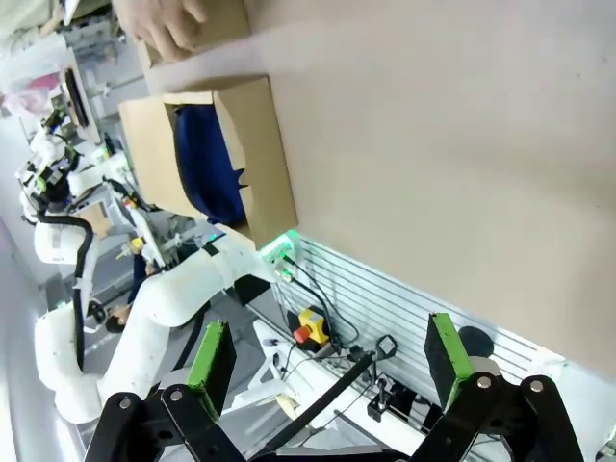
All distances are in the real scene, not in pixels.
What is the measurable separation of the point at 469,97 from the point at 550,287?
194 mm

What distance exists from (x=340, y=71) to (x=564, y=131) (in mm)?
233

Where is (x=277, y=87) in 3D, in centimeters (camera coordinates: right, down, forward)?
(-4.0, -19.7, 42.9)

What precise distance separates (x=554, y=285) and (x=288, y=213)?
0.385m

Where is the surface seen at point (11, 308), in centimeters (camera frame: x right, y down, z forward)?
(-337.8, 80.3, 289.4)

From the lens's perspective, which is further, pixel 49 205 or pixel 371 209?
pixel 49 205

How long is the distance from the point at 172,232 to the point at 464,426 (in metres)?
2.559

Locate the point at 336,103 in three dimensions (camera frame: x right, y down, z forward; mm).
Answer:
(32, -151, 374)

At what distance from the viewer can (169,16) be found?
305 mm

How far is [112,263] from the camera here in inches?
152.20

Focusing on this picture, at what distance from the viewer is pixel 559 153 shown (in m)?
0.221

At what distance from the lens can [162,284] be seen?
717 mm

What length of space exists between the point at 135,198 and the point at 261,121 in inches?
80.03

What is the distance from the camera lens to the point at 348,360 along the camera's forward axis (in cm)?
93.1

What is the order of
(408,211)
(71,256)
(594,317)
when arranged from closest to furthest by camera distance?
(594,317) < (408,211) < (71,256)

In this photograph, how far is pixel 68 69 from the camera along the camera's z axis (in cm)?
155.7

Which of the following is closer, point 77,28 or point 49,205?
point 49,205

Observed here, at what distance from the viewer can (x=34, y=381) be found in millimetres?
2472

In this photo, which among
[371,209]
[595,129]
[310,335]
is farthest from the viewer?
[310,335]

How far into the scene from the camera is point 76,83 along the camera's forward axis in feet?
5.145

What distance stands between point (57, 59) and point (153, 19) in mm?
3577

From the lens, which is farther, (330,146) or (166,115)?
(166,115)

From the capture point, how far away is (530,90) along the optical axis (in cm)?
21.5
